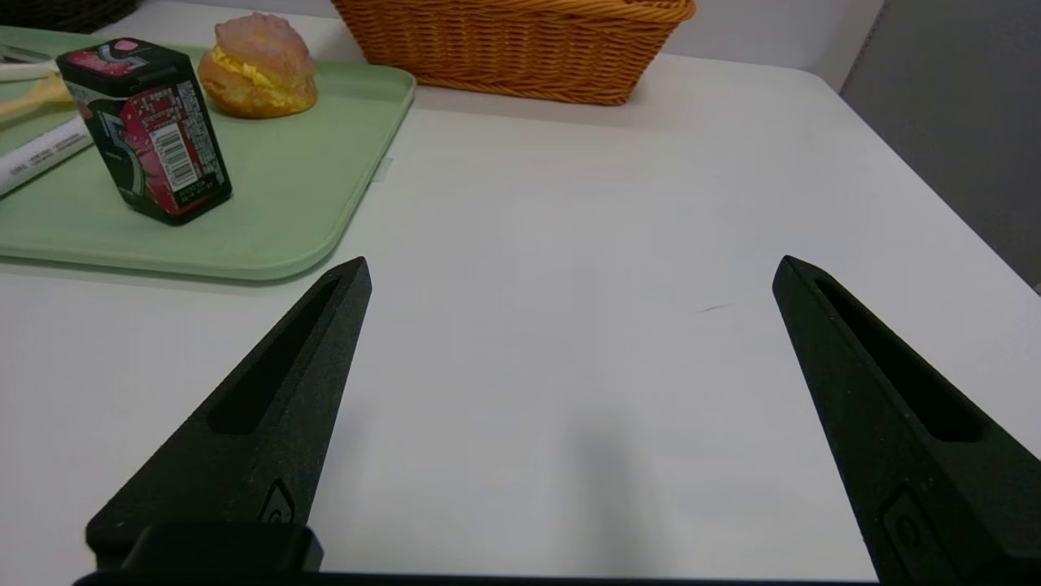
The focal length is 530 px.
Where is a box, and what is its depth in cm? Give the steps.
Location: (150, 131)
Opposite edges: (97, 151), (204, 101)
Span in the image = √((204 − 97)² + (151 − 101)²) = 118 px
True span ≈ 5.7 cm
Distance = focal length × true span / span in the image = 530 × 5.7 / 118 = 25.6 cm
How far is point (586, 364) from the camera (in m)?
0.233
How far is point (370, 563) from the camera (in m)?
0.165
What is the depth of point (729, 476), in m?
0.198
